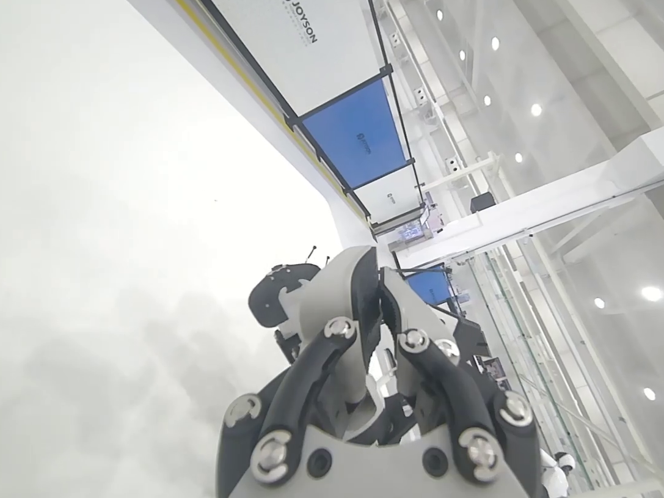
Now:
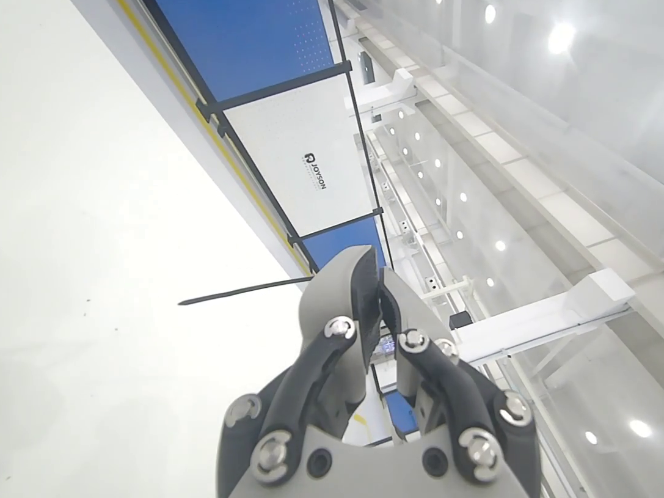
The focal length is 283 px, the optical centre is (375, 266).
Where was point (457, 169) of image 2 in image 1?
[488, 4]
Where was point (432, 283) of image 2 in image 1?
[452, 164]
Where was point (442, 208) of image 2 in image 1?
[467, 63]
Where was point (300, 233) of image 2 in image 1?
[298, 111]
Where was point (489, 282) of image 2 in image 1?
[517, 158]
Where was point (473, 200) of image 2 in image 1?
[508, 47]
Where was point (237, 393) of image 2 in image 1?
[210, 277]
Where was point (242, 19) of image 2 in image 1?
out of view
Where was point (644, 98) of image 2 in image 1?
out of view
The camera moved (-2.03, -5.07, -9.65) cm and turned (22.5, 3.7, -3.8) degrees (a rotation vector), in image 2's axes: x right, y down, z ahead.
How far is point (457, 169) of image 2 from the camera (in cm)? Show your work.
Match in image 1: (488, 4)
Lens distortion: too large to triangulate
Estimated depth ≈ 509.1 cm
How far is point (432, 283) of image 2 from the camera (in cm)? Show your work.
Match in image 1: (452, 164)
Lens distortion: small
Without the rotation = (452, 164) rotated by (-22.5, -3.7, 3.8) degrees = (431, 284)
Shift in x = 431 - 432 = -1 px, too small to triangulate
Estimated depth ≈ 541.5 cm
